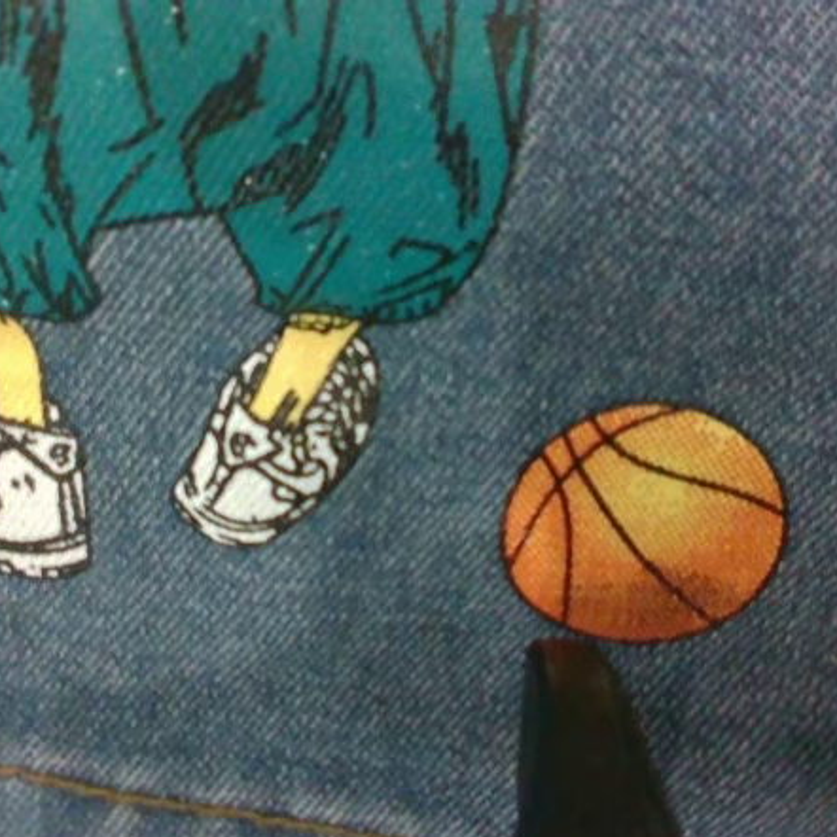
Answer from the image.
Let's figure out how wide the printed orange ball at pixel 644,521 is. 1.1 inches
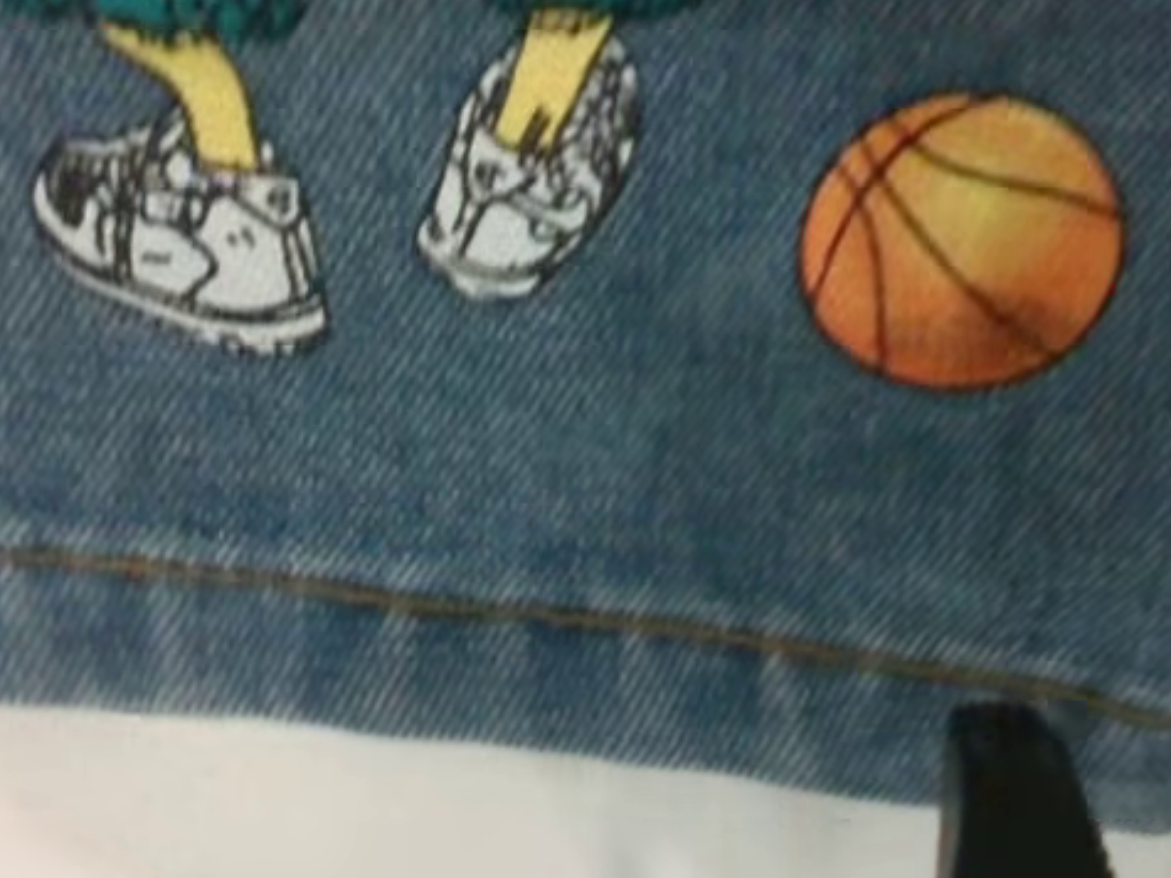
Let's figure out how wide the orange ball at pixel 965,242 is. 1.1 inches
